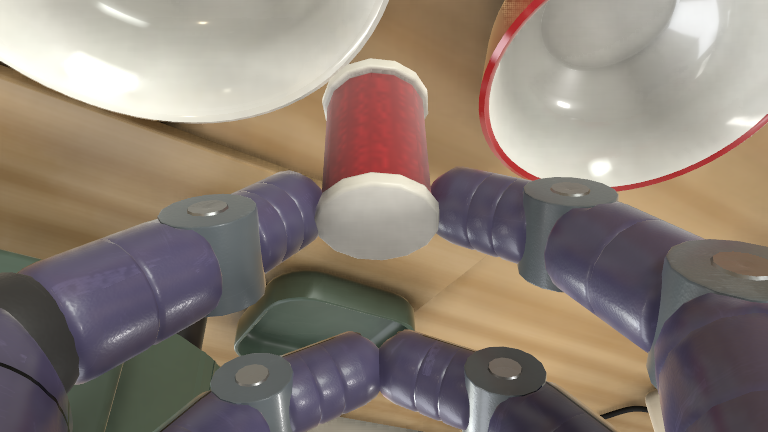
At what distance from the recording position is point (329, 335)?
463 mm

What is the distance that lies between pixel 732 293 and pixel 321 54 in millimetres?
157

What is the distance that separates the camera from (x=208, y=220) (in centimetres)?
11.0

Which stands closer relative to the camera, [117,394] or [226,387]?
[226,387]

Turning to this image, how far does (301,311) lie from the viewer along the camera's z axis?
43.1cm

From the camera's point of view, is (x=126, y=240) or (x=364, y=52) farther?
(x=364, y=52)

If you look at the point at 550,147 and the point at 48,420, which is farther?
the point at 550,147

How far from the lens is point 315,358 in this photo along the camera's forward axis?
0.143 m

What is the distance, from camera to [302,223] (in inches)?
5.13

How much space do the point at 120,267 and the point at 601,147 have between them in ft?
0.747

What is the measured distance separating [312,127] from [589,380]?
42.4 centimetres

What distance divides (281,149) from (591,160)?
0.520 feet

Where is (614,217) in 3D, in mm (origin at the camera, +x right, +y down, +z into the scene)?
(42, 0, 105)

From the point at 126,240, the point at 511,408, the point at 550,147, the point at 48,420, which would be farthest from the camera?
the point at 550,147

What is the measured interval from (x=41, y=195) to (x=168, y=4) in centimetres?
16.6

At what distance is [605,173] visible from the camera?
0.261 m

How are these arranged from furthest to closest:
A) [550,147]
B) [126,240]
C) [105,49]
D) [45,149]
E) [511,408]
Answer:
[45,149], [550,147], [105,49], [511,408], [126,240]

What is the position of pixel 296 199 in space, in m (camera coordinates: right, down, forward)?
(-0.020, -0.004, 0.131)

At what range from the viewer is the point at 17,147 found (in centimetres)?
29.6

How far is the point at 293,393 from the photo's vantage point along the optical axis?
0.445 feet

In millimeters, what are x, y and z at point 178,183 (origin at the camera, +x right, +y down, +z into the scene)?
(-114, -18, 320)

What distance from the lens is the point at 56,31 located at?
0.204 meters
